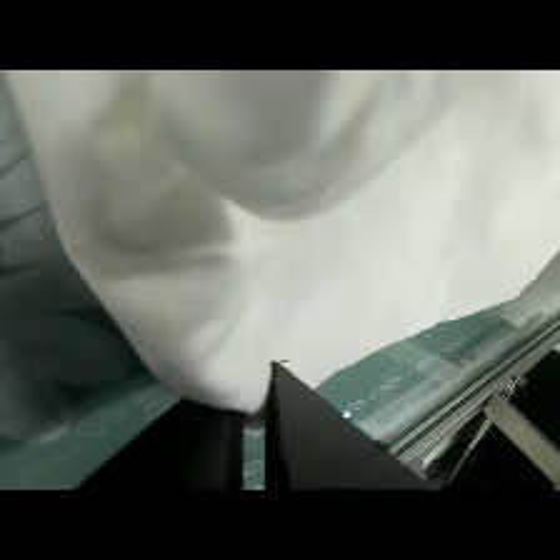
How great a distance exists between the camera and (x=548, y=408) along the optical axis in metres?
0.499

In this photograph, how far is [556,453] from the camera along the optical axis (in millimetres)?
476

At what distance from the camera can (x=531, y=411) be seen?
1.635 feet
